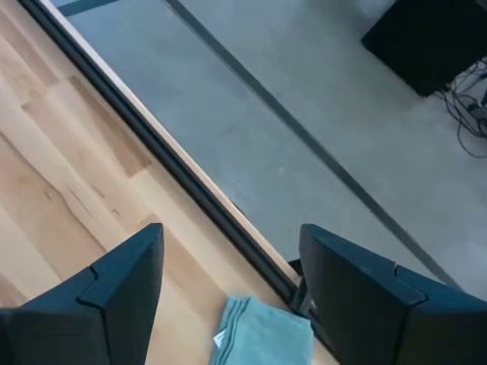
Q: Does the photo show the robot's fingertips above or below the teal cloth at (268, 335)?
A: above
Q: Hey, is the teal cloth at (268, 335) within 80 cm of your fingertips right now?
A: yes
